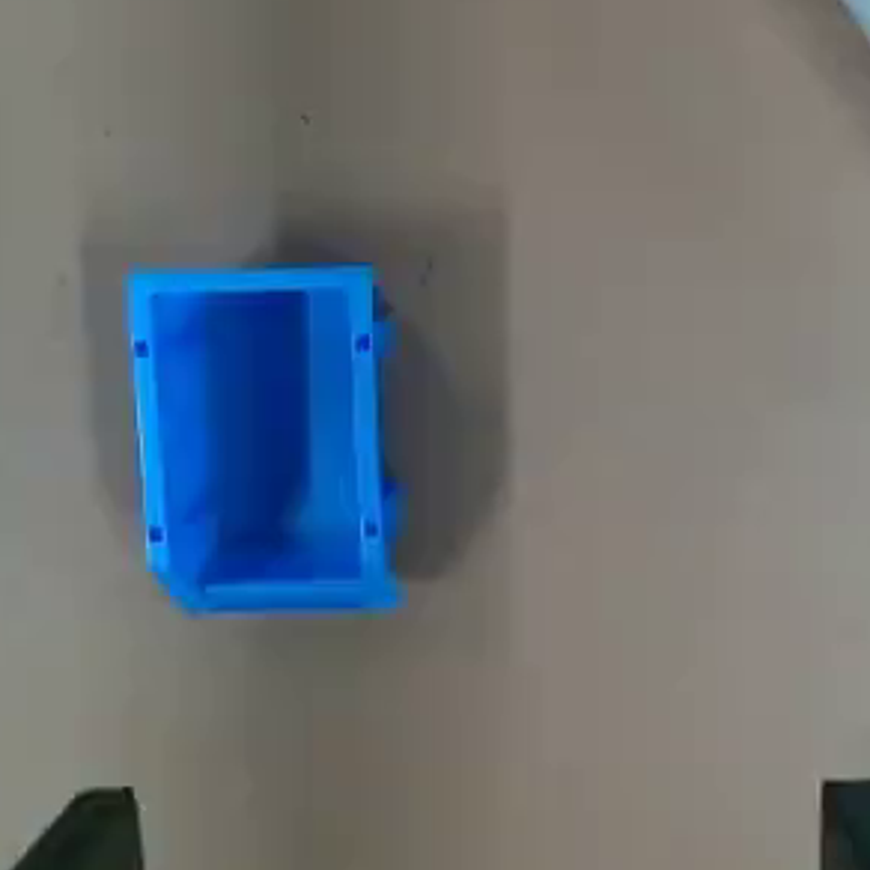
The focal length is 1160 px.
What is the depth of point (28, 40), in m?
0.588
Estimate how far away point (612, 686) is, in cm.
63.7
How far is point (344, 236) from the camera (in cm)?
60.3
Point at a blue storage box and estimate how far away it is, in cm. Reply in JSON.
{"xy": [257, 364], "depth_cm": 61.0}
